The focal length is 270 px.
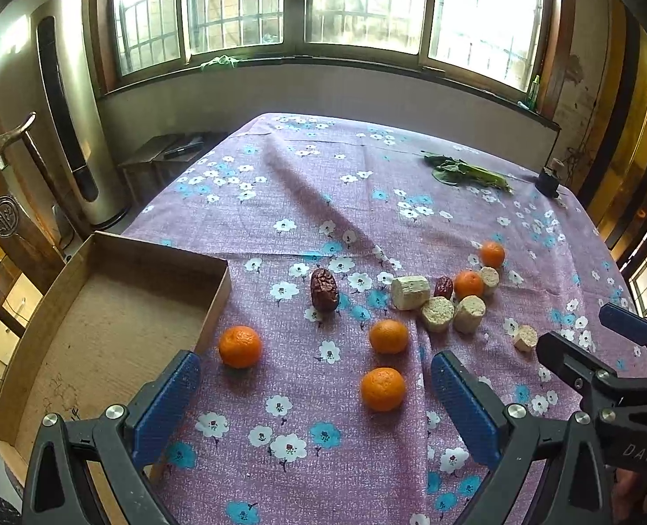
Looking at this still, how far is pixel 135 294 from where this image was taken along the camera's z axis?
24.3cm

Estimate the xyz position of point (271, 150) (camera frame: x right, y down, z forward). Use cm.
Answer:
(-9.3, -20.3, 45.8)

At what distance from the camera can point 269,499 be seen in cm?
14.0

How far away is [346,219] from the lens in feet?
1.026

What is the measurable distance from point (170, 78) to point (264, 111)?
608mm

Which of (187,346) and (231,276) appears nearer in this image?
(187,346)

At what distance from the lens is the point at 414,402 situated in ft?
0.594

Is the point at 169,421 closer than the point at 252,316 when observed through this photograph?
Yes

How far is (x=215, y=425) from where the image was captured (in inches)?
6.91

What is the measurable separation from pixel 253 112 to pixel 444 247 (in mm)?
1258

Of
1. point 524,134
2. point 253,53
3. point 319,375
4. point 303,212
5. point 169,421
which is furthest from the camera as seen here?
point 253,53

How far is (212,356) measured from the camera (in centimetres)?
21.8

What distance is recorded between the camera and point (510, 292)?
11.00 inches

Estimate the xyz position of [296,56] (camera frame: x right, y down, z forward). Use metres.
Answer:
(-0.117, -0.956, 0.992)

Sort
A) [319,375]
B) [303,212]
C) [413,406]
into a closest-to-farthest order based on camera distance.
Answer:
[413,406] → [319,375] → [303,212]

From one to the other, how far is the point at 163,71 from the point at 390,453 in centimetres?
188.2

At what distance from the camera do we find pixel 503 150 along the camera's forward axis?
1.056m

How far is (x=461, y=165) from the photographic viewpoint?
1.469ft

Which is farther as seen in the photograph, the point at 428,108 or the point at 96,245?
the point at 428,108

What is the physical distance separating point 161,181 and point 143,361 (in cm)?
129.8

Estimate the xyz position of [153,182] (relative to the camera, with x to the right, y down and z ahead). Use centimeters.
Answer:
(-89.0, -43.0, 119.1)

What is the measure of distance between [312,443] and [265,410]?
4.5cm

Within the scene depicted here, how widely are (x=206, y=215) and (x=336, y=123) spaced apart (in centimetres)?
41.1
